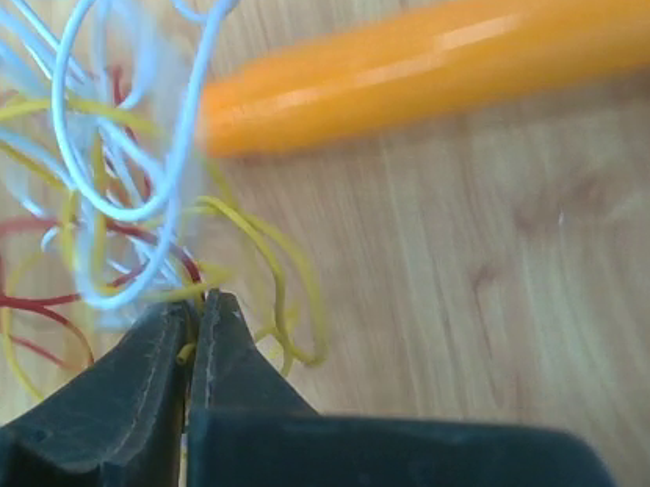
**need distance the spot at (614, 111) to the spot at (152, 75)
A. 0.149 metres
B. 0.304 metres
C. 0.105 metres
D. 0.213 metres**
A. 0.149 metres

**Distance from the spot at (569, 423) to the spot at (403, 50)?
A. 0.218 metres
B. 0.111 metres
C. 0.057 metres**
B. 0.111 metres

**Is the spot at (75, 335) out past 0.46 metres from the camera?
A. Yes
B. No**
B. No

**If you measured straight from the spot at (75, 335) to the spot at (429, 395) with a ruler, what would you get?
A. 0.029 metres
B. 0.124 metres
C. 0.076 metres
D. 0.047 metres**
B. 0.124 metres

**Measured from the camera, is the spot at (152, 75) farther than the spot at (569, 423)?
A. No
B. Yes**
B. Yes

